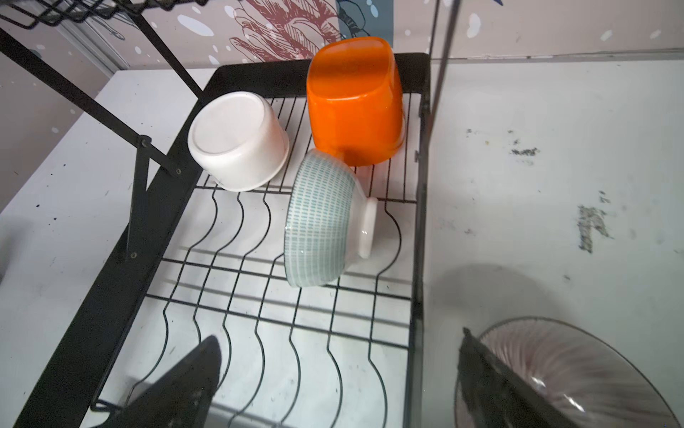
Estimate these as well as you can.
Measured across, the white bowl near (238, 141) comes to 0.095 meters.
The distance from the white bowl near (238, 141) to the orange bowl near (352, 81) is 0.130 meters.
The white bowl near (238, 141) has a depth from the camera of 0.253 meters.
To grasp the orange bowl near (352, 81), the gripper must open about 0.091 meters.
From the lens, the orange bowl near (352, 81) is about 0.221 meters away.
